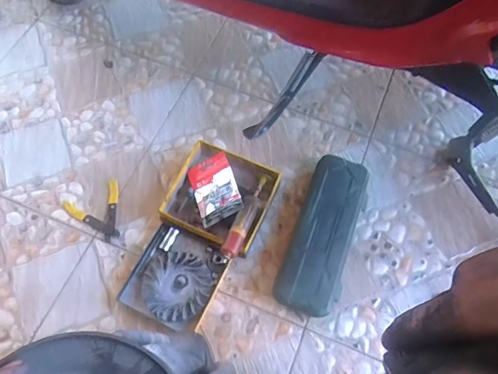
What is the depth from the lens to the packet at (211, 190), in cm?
75.5
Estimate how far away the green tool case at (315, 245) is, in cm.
74.2
